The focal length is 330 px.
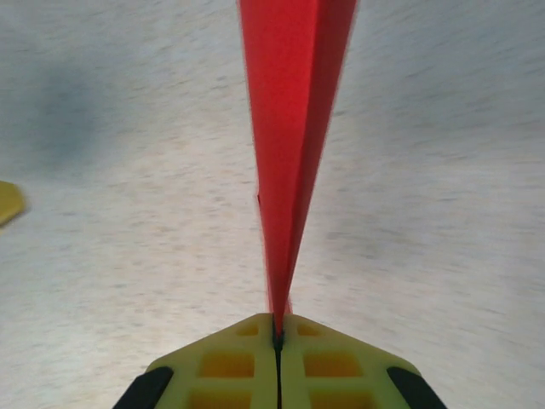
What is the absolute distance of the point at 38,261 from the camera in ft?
1.06

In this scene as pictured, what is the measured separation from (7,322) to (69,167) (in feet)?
0.55

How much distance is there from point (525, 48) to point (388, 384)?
0.913ft

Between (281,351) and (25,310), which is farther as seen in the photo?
(25,310)

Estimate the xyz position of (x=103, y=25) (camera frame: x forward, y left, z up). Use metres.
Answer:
(0.326, 0.168, 0.180)

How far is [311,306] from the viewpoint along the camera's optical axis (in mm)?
258

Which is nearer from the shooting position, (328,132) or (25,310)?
(328,132)

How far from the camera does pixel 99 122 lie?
1.046 ft

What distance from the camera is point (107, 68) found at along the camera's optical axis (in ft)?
1.05

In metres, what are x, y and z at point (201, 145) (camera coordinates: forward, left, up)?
(0.290, 0.063, 0.055)

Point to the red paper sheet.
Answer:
(289, 128)

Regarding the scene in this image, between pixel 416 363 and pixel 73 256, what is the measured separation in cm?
31.0

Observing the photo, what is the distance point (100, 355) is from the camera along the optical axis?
0.30 m

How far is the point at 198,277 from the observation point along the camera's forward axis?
0.926 ft

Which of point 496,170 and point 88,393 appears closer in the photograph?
point 496,170

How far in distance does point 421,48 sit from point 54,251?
37.1cm

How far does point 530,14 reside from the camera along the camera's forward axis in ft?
0.77

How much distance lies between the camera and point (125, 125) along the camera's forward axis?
1.020 feet
